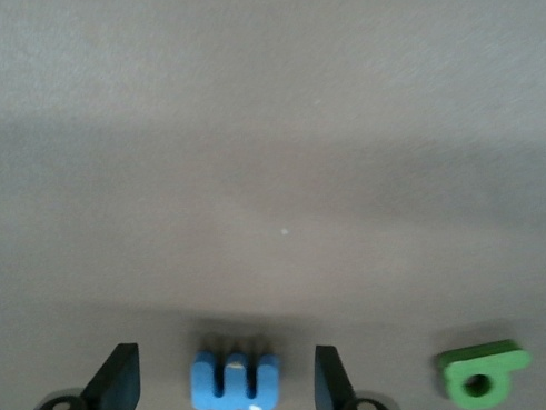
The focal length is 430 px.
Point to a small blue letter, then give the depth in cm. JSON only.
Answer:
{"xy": [235, 381], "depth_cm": 17.5}

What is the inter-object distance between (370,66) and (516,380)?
14.3 cm

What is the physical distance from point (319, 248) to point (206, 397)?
0.257ft

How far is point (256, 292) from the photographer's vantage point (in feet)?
0.58

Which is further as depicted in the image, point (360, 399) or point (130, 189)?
point (130, 189)

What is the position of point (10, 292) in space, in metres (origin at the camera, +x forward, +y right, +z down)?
(0.178, -0.113, 0.038)

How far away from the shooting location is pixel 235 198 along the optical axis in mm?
169

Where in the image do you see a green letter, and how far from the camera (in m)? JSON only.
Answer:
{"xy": [482, 373], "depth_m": 0.174}

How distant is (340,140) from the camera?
0.16 m

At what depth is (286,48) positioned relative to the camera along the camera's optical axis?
0.517 feet

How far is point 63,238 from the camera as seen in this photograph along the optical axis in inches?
6.80

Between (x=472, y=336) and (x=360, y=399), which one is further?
(x=472, y=336)

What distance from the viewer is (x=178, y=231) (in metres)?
0.17

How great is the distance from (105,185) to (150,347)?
0.237ft

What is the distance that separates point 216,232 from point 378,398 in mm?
101

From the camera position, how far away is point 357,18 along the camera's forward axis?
0.16 metres

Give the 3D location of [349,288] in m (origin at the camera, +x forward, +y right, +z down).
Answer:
(0.176, 0.031, 0.034)

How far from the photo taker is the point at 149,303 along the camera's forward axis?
178 millimetres
